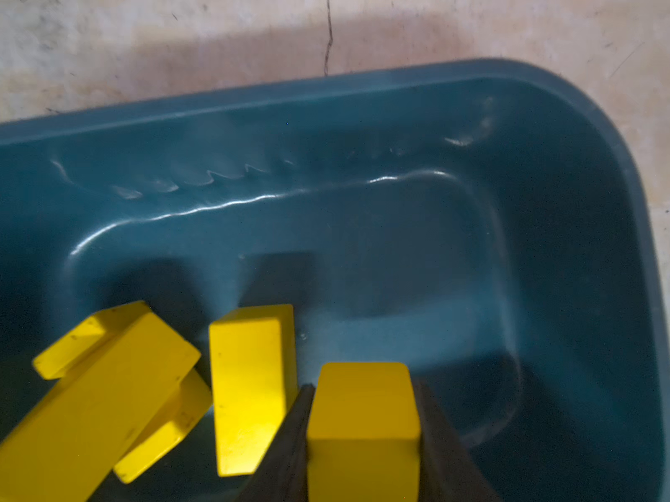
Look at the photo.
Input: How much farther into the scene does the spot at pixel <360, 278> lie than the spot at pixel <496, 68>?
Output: Looks like 5.8 centimetres.
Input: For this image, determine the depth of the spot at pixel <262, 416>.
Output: I'd say 11.8 centimetres.
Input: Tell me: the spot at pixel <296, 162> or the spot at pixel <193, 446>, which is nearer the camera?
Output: Looks like the spot at pixel <296, 162>.
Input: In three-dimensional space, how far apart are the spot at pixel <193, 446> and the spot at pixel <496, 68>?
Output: approx 19.8 centimetres
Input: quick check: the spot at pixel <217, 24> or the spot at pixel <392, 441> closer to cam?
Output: I'd say the spot at pixel <392, 441>.
